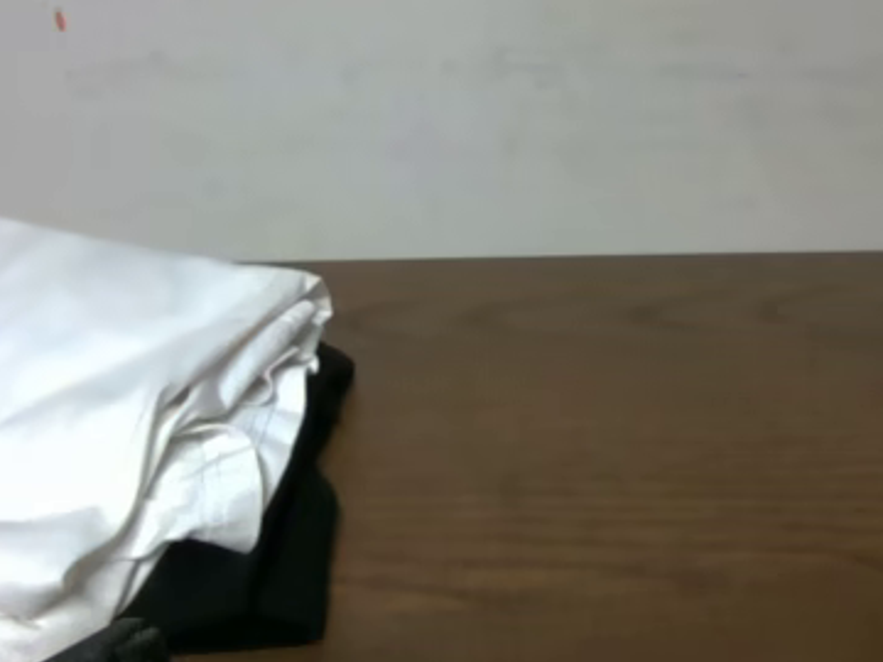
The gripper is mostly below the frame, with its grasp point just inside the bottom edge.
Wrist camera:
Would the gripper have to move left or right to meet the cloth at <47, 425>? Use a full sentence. To reach the cloth at <47, 425>, the hand has to go left.
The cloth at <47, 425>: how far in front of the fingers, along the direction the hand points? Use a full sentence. Along where the gripper points, the separation between its tips and the cloth at <47, 425> is 18.0cm.
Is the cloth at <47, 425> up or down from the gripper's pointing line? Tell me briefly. It's down.
